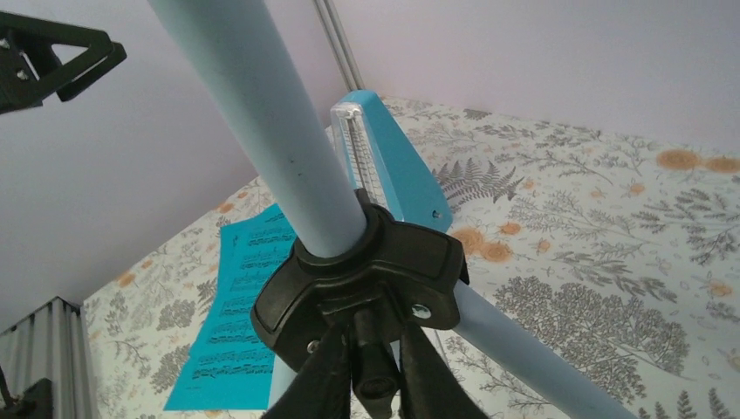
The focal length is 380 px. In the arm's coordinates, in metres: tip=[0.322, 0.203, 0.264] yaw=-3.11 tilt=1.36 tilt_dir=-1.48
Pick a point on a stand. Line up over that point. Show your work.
Stand: at (222, 30)
Going straight down, the gripper lands at: (379, 346)
Error right in the image ~ -0.003 m
Error up in the image ~ 0.010 m
Image right, in the arm's axes = (cos(yaw), sin(yaw)) = (cos(-3.11), sin(-3.11)) = (-1.000, -0.032)
Image up, in the arm's axes = (-sin(yaw), cos(yaw)) = (0.032, -1.000)
Move = error right * image right + error up * image up = -0.003 * (-1.000, -0.032) + 0.010 * (0.032, -1.000) = (0.003, -0.010) m
New position = tip + move = (0.322, 0.203) + (0.003, -0.010) = (0.325, 0.193) m
Length of the move = sqrt(0.003**2 + (-0.010)**2) = 0.010 m
Lined up before moving (within 0.02 m)? 0.010 < 0.02, so yes
